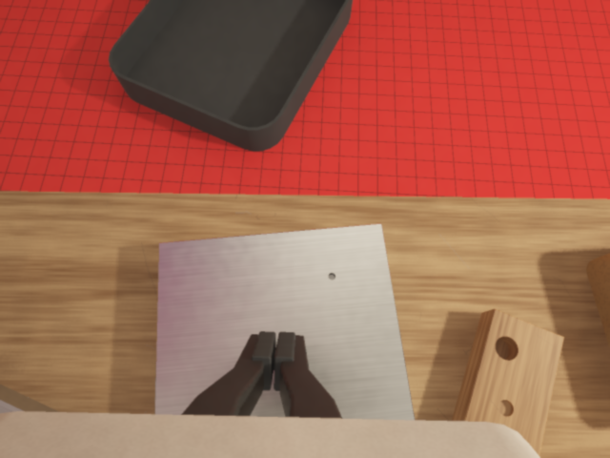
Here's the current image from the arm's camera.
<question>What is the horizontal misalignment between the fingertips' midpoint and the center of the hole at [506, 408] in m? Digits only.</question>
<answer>0.135</answer>
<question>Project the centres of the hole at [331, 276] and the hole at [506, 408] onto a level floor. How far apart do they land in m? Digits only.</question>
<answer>0.128</answer>
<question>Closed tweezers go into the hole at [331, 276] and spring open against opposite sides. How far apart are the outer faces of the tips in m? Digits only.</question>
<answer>0.005</answer>
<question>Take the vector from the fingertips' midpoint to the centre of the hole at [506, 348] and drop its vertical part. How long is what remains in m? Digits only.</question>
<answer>0.138</answer>
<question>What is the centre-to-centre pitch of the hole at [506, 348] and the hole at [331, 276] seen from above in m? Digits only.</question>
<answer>0.116</answer>
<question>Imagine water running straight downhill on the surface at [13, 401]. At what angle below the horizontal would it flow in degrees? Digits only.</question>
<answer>89</answer>
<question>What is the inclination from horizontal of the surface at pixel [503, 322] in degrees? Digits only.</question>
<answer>0</answer>
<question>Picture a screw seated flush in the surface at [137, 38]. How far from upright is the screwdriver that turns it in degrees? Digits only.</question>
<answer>90</answer>
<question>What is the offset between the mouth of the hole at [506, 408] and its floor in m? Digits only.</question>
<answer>0.003</answer>
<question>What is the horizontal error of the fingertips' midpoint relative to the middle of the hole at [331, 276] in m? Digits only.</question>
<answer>0.057</answer>
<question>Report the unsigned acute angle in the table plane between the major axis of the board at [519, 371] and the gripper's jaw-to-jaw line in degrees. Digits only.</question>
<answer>68</answer>
